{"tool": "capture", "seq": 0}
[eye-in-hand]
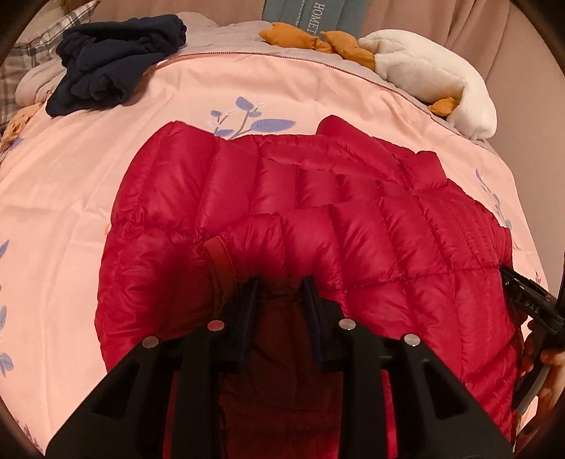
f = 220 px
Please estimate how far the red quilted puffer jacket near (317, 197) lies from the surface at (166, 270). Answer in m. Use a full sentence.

The 3D distance between the red quilted puffer jacket near (317, 197) and the surface at (166, 270) comes to 0.104 metres.

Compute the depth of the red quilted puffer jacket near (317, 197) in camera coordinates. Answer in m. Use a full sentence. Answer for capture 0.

The photo places the red quilted puffer jacket near (317, 197) at a depth of 0.144 metres.

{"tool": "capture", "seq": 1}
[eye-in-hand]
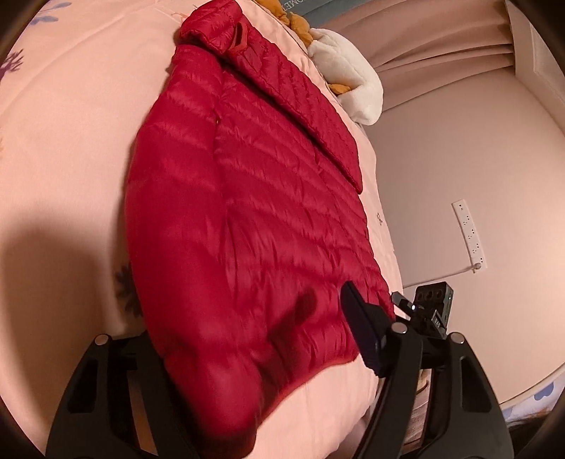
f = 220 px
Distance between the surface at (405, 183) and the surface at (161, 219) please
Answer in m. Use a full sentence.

The real-world distance between the surface at (405, 183) and the surface at (161, 219) is approximately 1.497 metres.

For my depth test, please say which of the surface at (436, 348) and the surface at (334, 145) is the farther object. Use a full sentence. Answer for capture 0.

Of the surface at (436, 348) and the surface at (334, 145), the one farther from the camera is the surface at (334, 145).

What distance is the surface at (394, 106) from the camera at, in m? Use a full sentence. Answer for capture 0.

Measured from the camera, the surface at (394, 106) is 0.337 metres away.

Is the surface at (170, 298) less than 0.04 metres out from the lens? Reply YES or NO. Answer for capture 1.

NO

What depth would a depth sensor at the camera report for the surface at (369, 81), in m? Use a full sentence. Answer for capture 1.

Along the camera's viewing axis, the surface at (369, 81) is 0.691 metres out.

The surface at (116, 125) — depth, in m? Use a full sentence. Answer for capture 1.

The surface at (116, 125) sits 0.086 metres from the camera.

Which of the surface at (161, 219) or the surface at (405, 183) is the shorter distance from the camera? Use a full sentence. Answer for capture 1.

Between the surface at (161, 219) and the surface at (405, 183), the lens is nearest to the surface at (161, 219).

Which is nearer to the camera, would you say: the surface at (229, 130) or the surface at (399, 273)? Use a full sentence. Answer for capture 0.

Of the surface at (229, 130) and the surface at (399, 273), nearest the camera position is the surface at (399, 273).

